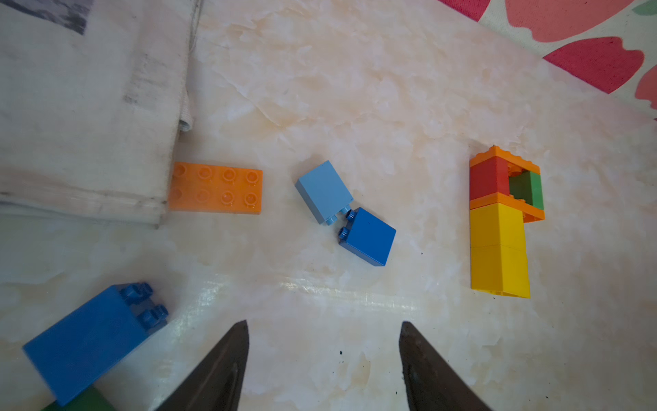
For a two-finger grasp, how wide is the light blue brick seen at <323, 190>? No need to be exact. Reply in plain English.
Measured across, the light blue brick seen at <323, 190> comes to 0.03 m.
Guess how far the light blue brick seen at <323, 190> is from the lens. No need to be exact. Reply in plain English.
The light blue brick seen at <323, 190> lies at roughly 0.19 m from the camera.
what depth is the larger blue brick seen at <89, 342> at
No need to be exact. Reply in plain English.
The depth of the larger blue brick seen at <89, 342> is 0.11 m.
